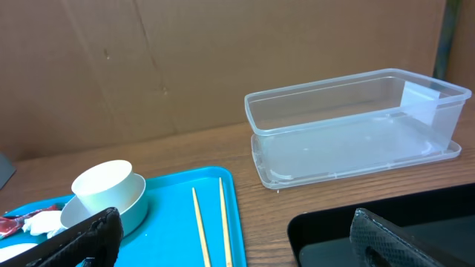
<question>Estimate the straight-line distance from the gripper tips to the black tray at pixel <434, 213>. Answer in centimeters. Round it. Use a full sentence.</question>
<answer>Distance from the claw tips to the black tray at pixel <434, 213> is estimated at 30 cm.</answer>
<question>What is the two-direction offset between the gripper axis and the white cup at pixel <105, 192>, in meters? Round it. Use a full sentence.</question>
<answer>In the end effector's frame, pointing the fingers straight at the white cup at pixel <105, 192> calls for a shift of 0.17 m to the left and 0.12 m down.</answer>
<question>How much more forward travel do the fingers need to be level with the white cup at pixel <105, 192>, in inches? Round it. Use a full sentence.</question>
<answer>The along-axis distance from the fingertips to the white cup at pixel <105, 192> works out to 7 in.</answer>
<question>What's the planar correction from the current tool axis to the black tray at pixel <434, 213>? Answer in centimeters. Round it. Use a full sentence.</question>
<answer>The in-plane displacement from the gripper axis to the black tray at pixel <434, 213> amounts to 23 cm to the right and 13 cm down.</answer>
